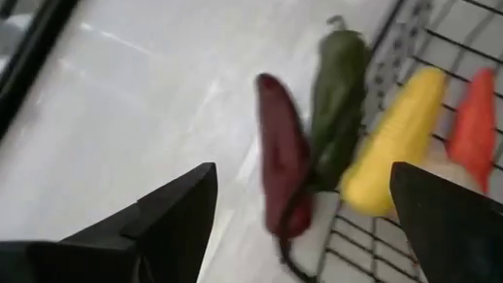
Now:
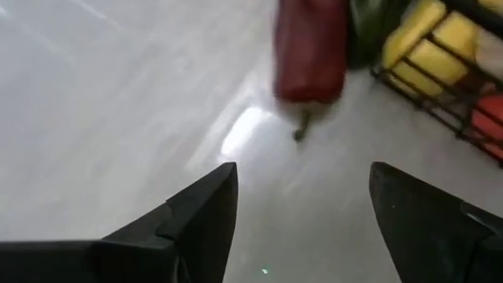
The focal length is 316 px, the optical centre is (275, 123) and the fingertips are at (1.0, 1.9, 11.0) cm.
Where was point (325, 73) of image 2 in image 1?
[294, 216]
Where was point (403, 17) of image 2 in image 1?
[351, 158]
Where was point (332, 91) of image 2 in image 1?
[301, 228]
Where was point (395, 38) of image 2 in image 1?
[346, 176]
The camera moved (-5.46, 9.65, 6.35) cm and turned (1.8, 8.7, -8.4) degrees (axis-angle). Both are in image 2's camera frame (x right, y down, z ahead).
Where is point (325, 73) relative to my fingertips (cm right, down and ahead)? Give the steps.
Match in image 1: (294, 216)
Lens distortion: small
Without the rotation = (294, 216) rotated by (-1.8, -8.7, 8.4) degrees = (231, 226)
Disparity in y = 226 - 73 = 153 px
Pixels from centre = 226 - 123 = 103 px
Depth = (focal length * move down - pixels from centre * move ahead) / disparity = (316 * 9.65 - 103 * 6.35) / 153 = (3049.4 - 654.05) / 153 = 2395.35 / 153 = 15.7 cm
Right of the camera = (x - centre x) * depth / focal length = (325 - 275) * 15.7 / 316 = 2.5 cm
Down from the camera = (y - centre y) * depth / focal length = (73 - 123) * 15.7 / 316 = -2.5 cm
Offset = (right, down, depth) - fingertips = (2.5, -2.5, 15.7) - (1.0, 1.9, 11.0) = (1.5, -4.4, 4.7) cm
Between the fingers? no
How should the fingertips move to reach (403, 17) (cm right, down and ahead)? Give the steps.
Match in image 1: (351, 158)
Lens distortion: small
Without the rotation = (351, 158) rotated by (-1.8, -8.7, 8.4) degrees = (296, 174)
Disparity in y = 174 - 17 = 157 px
Pixels from centre = 174 - 123 = 51 px
Depth = (focal length * move down - pixels from centre * move ahead) / disparity = (316 * 9.65 - 51 * 6.35) / 157 = (3049.4 - 323.85) / 157 = 2725.55 / 157 = 17.4 cm
Right of the camera = (x - centre x) * depth / focal length = (403 - 275) * 17.4 / 316 = 7.0 cm
Down from the camera = (y - centre y) * depth / focal length = (17 - 123) * 17.4 / 316 = -5.8 cm
Offset = (right, down, depth) - fingertips = (7.0, -5.8, 17.4) - (1.0, 1.9, 11.0) = (6.0, -7.7, 6.4) cm
Between the fingers? no
